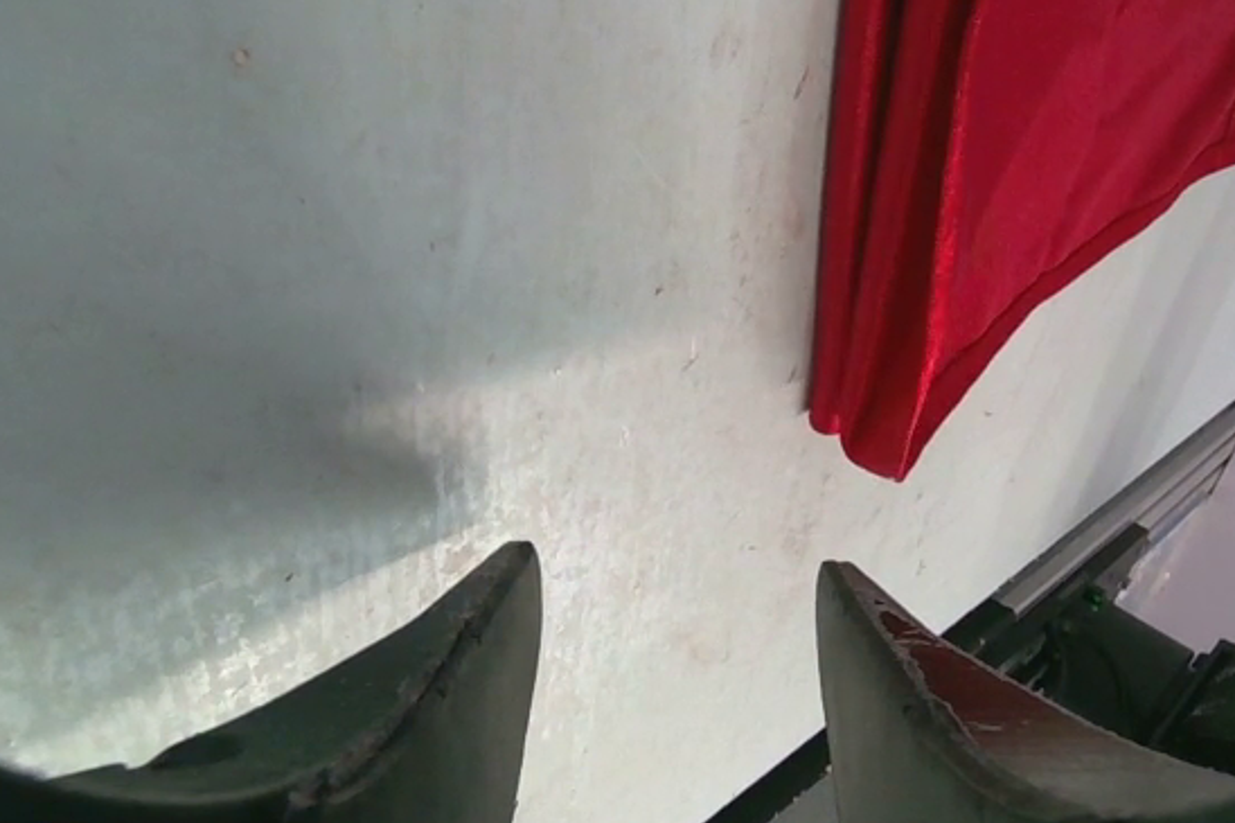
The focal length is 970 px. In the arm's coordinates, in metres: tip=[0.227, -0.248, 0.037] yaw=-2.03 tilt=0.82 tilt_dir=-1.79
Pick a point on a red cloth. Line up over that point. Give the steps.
Red cloth: at (1058, 43)
Going straight down, the gripper lands at: (551, 489)
Offset right in the picture: about 0.143 m
Offset up in the picture: about 0.043 m
Picture right, in the arm's axes = (cos(yaw), sin(yaw)) = (cos(-2.03), sin(-2.03)) = (-0.443, -0.896)
Picture up, in the arm's axes = (-sin(yaw), cos(yaw)) = (0.896, -0.443)
Move = offset right * picture right + offset up * picture up = 0.143 * (-0.443, -0.896) + 0.043 * (0.896, -0.443) = (-0.025, -0.147) m
New position = tip + move = (0.227, -0.248) + (-0.025, -0.147) = (0.202, -0.395) m
Distance to move = sqrt((-0.025)^2 + (-0.147)^2) = 0.149 m
Lined up before the move (within 0.02 m)? 0.149 >= 0.02, so no
